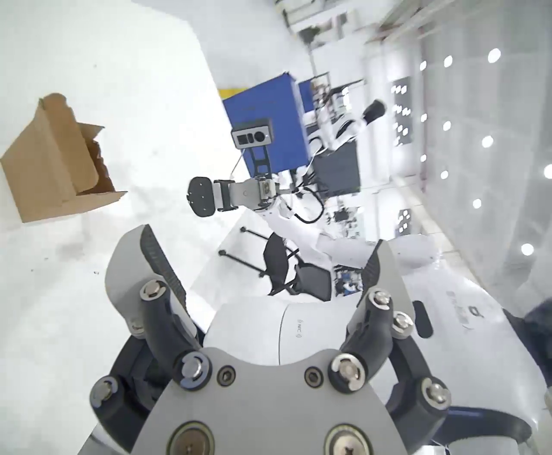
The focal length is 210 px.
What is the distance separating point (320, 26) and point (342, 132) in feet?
16.864

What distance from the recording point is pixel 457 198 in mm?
4711

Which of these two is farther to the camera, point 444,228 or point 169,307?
point 444,228

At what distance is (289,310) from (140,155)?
454 millimetres

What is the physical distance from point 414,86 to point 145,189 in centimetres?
714.7

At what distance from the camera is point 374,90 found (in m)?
5.302

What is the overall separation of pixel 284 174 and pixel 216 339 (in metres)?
2.274

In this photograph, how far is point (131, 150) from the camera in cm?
37.8

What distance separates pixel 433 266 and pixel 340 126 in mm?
2187

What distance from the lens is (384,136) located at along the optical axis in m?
5.694

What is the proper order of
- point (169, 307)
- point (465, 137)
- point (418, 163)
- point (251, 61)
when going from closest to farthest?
point (169, 307) → point (251, 61) → point (465, 137) → point (418, 163)

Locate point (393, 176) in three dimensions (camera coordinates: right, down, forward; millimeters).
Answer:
(3791, -1700, 6151)

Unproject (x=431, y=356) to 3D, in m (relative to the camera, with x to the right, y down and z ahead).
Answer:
(0.243, 0.185, 0.291)

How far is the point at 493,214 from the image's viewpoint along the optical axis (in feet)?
12.446

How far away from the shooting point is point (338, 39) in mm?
5026

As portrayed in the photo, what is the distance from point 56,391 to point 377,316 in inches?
15.27

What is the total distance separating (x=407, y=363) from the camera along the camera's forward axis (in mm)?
68

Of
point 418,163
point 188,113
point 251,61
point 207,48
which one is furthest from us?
point 418,163

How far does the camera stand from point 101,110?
33.1 cm

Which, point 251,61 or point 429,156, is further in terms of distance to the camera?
point 429,156

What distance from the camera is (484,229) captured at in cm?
409.9

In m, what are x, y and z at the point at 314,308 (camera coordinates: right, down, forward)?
(0.104, 0.171, 0.463)

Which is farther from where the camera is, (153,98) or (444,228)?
(444,228)
